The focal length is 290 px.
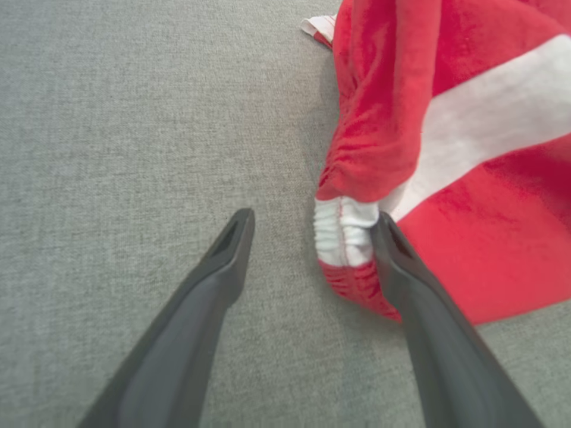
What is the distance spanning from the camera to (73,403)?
88 millimetres

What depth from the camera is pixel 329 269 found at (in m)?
0.108

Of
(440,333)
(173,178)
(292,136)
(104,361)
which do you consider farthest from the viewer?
(292,136)

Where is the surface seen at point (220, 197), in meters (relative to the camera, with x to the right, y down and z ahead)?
(-0.027, -0.007, 0.124)

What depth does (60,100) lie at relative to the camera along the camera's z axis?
136 millimetres

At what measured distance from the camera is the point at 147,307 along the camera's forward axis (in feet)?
0.333

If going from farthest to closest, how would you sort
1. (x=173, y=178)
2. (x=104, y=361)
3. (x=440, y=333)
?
1. (x=173, y=178)
2. (x=104, y=361)
3. (x=440, y=333)

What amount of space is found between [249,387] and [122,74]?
15.7 centimetres

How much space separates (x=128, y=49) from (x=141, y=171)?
87mm

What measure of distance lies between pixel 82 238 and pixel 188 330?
0.068 m

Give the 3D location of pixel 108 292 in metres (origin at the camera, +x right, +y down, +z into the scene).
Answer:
(-0.060, 0.026, 0.102)

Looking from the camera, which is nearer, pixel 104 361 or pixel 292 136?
pixel 104 361

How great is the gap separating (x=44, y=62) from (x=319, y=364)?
0.634ft

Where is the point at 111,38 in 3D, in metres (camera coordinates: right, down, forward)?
(-0.098, -0.099, 0.163)

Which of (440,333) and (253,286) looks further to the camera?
(253,286)

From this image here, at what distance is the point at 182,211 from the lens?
11.9 cm

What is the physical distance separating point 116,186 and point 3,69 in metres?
0.096

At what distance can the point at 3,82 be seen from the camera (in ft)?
0.449

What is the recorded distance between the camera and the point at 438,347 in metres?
0.060

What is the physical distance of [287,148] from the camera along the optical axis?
0.142 metres

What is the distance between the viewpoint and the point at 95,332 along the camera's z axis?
96mm

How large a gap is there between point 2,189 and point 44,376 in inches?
2.83
